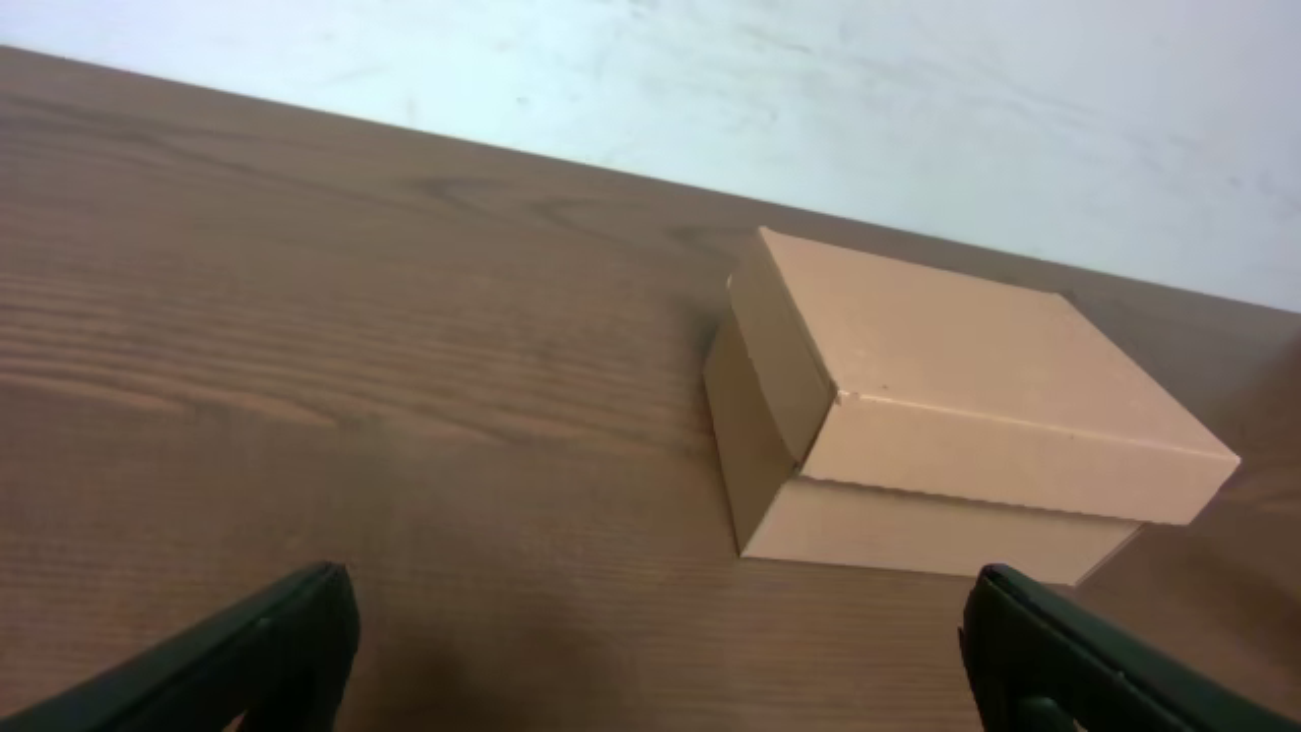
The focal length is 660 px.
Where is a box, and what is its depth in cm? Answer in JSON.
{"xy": [950, 438], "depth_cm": 25.7}
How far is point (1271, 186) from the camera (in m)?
0.725
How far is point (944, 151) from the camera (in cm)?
65.0
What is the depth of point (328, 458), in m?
0.284
